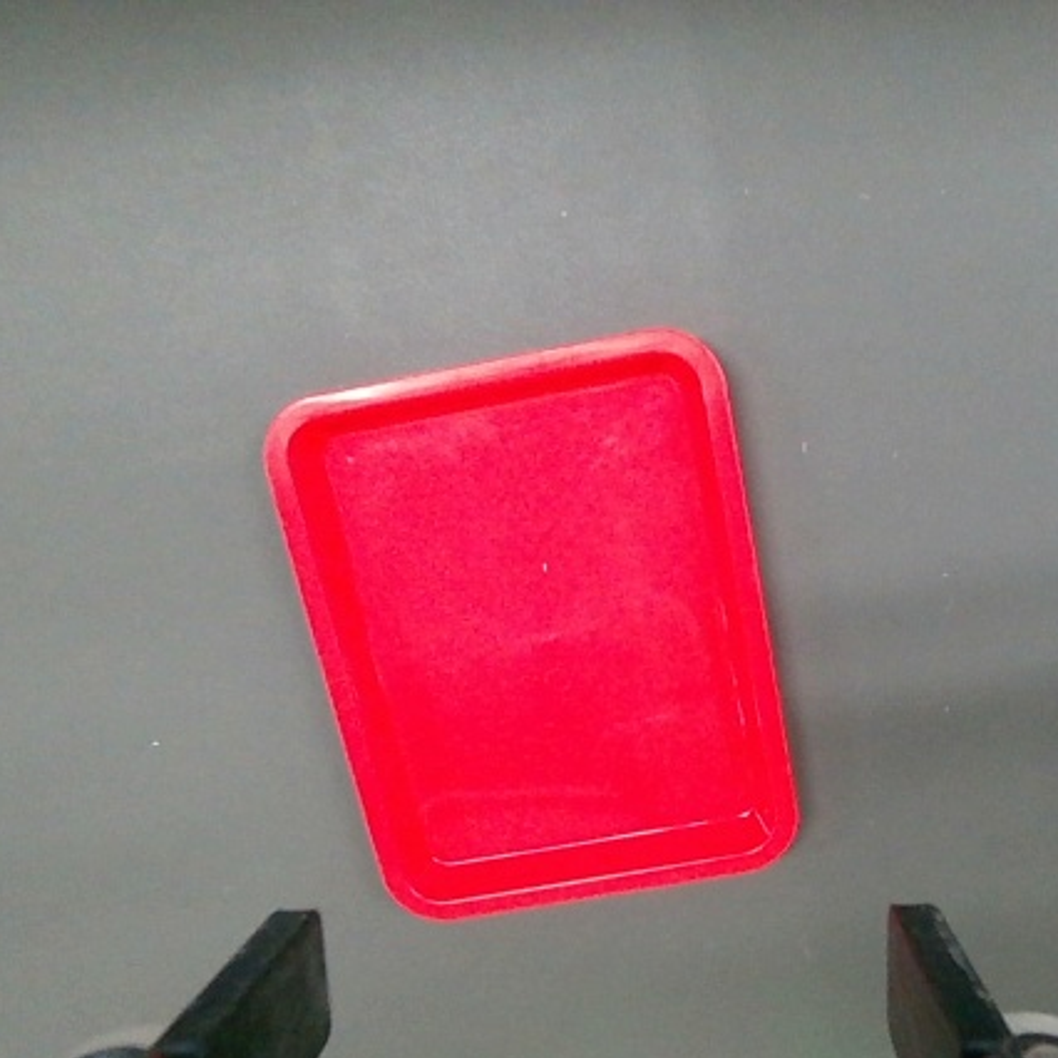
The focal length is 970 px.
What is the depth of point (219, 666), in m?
0.606
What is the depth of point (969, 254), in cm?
54.3
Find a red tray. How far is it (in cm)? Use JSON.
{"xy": [532, 622], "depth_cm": 59.7}
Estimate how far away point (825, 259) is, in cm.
54.5
